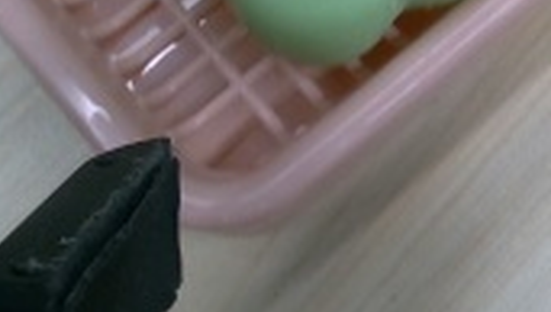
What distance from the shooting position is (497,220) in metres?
0.150

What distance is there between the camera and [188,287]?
0.155m

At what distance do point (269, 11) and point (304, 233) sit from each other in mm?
59

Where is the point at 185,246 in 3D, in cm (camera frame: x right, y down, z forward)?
(-1.9, 1.9, 15.6)

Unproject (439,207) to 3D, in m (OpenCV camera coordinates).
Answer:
(0.036, 0.011, 0.151)

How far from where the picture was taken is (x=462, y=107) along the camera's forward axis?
153 mm

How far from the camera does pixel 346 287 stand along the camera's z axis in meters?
0.151

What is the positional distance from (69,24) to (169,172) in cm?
6.3

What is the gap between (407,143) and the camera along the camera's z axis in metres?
0.153

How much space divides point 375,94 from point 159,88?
4.8cm

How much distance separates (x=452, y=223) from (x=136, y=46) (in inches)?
3.02

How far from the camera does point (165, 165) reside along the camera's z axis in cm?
9.2

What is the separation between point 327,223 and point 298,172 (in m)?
0.034

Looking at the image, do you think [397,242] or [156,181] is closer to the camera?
[156,181]

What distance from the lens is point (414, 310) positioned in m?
0.150

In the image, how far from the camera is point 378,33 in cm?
11.5

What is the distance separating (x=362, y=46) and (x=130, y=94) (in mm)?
51

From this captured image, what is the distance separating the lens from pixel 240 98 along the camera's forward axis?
14.5cm

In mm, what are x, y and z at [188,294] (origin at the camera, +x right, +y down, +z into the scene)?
(-18, 30, 155)
